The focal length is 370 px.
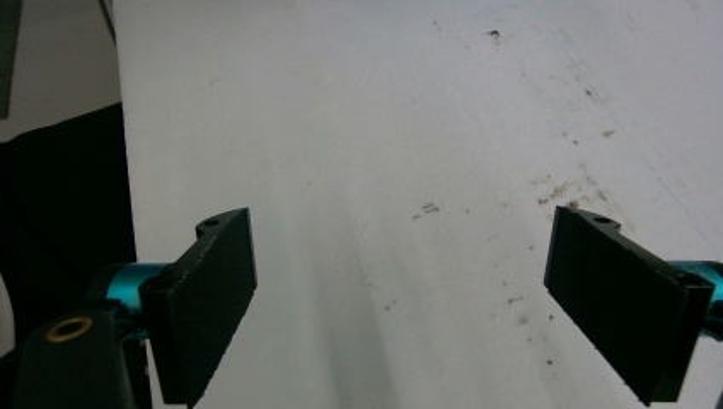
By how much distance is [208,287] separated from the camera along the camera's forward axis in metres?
0.078

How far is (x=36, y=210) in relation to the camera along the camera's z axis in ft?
1.047

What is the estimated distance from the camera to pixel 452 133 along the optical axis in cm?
23.0

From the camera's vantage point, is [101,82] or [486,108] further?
[101,82]

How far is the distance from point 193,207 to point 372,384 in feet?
0.449

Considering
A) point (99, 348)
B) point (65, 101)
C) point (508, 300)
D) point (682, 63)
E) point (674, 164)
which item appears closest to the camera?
point (99, 348)

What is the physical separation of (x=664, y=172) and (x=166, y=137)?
0.995ft

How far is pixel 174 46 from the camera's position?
259mm

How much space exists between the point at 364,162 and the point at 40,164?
1.036 ft

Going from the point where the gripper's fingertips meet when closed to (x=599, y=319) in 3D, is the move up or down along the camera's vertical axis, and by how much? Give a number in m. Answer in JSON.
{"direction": "down", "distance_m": 0.019}

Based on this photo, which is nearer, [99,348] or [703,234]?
[99,348]

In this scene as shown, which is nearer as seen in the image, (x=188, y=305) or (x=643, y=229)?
(x=188, y=305)

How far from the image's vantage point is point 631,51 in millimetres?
255

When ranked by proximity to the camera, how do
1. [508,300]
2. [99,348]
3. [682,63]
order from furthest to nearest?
[682,63] > [508,300] > [99,348]

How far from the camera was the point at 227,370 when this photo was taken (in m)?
0.179

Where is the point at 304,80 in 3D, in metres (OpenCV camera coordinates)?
(-0.038, -0.082, 0.247)

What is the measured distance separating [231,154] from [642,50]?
0.286m

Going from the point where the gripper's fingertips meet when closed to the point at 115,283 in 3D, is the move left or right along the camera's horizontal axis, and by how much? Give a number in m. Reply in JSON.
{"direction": "left", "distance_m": 0.057}

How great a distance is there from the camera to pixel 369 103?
239 millimetres

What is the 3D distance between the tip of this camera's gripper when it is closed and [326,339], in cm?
9.8

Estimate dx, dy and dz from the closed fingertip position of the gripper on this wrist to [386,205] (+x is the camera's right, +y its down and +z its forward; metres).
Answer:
(0.006, -0.006, 0.100)

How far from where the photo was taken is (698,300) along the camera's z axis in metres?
0.062

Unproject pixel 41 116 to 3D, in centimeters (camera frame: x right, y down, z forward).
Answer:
(-91.0, -24.9, 104.9)

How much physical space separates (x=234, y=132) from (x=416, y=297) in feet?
0.487

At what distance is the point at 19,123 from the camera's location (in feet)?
3.422

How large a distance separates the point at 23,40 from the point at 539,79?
1585mm

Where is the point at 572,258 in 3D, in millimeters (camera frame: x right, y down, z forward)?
(53, 14, 92)
